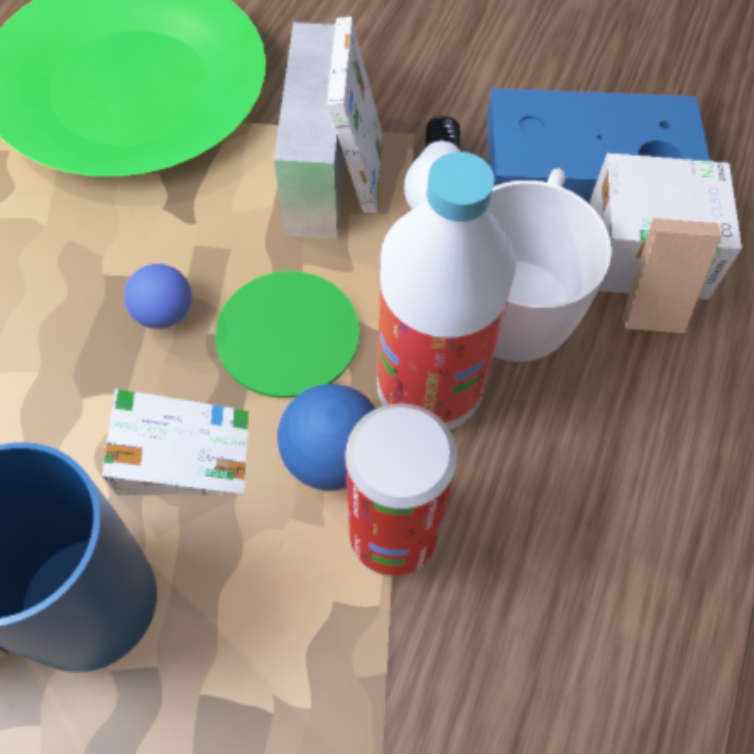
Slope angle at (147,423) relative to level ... 24 degrees
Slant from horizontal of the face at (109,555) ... 90 degrees
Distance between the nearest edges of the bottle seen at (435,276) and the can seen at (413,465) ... 4 centimeters
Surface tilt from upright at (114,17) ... 68 degrees
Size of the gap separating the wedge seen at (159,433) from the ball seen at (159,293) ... 5 centimeters
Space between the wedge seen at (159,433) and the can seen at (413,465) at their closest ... 7 centimeters
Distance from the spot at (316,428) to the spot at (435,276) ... 13 centimeters
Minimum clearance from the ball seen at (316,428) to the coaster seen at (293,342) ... 2 centimeters
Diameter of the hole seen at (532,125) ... 2 centimeters
